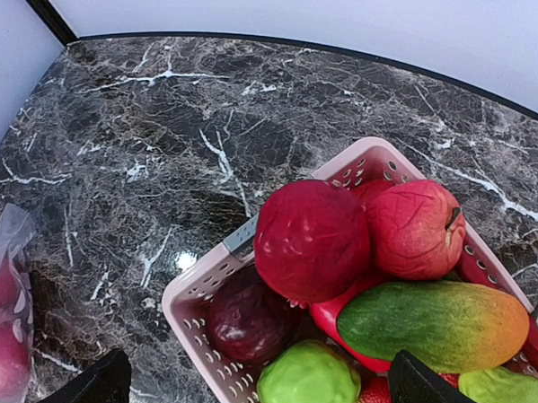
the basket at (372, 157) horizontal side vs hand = right
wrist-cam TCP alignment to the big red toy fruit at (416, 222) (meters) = 0.086 right and 0.018 up
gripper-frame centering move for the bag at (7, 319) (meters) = 0.275 left and 0.119 down
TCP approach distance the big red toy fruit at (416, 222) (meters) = 0.076
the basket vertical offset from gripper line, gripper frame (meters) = 0.031 up
